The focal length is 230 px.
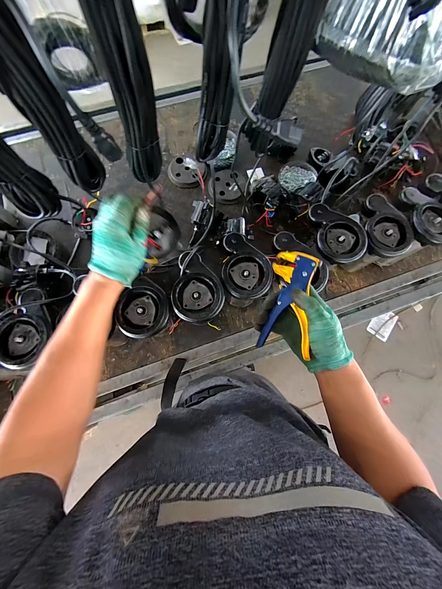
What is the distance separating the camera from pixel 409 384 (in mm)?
1423

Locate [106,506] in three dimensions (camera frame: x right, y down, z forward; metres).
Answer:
(-0.111, 0.207, 0.222)

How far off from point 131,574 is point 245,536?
0.085 m

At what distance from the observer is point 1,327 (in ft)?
1.619

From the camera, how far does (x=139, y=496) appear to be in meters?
0.217

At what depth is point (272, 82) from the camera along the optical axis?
33.8 centimetres

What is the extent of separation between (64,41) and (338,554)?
2.787 feet

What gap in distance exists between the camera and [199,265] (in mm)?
535

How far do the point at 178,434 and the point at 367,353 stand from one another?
1.495 metres

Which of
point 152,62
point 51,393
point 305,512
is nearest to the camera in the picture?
point 305,512

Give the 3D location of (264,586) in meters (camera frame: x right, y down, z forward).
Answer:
(0.028, 0.190, 0.148)

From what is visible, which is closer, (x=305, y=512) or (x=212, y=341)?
(x=305, y=512)

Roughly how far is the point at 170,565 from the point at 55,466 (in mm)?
196

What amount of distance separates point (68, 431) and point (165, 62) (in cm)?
106.2

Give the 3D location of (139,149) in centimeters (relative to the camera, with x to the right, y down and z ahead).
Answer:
(-13.1, -23.3, 36.8)

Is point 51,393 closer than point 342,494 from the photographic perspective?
No

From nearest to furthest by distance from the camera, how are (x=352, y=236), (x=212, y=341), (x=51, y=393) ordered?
(x=51, y=393) < (x=352, y=236) < (x=212, y=341)

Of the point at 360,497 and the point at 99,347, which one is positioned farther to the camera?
the point at 99,347

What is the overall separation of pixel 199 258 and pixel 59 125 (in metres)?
0.322

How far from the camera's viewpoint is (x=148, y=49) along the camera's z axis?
0.731m

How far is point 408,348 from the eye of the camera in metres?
1.401

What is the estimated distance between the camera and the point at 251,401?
39.8 cm

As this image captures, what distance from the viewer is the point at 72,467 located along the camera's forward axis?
292mm
